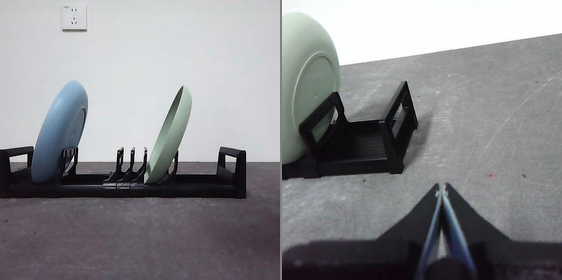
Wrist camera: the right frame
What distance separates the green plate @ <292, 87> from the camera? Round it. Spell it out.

Twelve inches.

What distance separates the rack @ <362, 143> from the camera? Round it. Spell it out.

Sixteen inches.

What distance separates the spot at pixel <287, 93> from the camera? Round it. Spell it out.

Twelve inches.

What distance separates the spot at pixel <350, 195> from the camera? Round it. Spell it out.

Thirteen inches.

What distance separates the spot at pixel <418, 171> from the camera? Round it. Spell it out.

Thirteen inches.

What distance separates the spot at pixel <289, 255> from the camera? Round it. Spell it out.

Two inches.

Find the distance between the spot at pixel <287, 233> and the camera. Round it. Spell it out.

Twelve inches.

